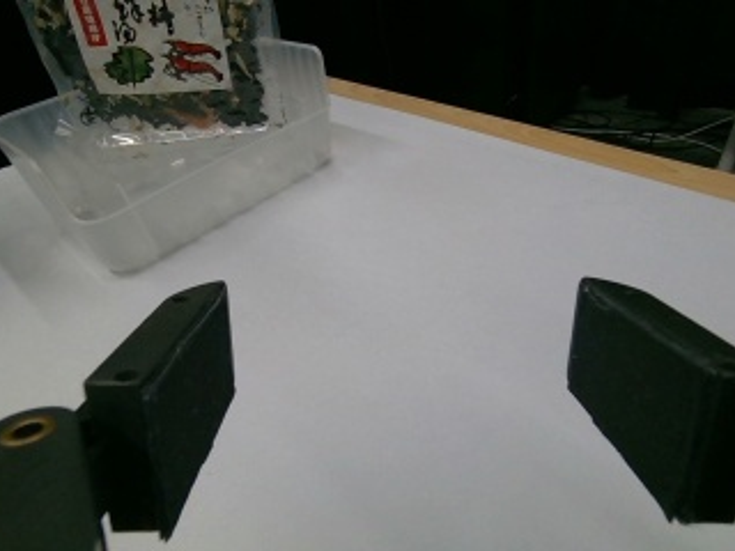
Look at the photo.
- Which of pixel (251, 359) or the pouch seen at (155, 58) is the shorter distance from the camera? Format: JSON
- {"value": "pixel (251, 359)"}
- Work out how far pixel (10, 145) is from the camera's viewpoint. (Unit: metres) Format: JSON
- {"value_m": 0.32}
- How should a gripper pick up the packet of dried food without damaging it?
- Grip it gently by an edge of the packaging so the contents aren't crushed and the bag doesn't tear.
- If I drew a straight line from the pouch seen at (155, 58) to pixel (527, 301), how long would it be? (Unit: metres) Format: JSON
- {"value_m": 0.31}
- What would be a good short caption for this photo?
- Gripper facing a packet in a bin
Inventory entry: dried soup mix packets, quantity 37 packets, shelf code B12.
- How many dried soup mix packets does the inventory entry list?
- The entry lists 37 packets.
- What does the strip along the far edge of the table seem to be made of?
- Light-coloured wood
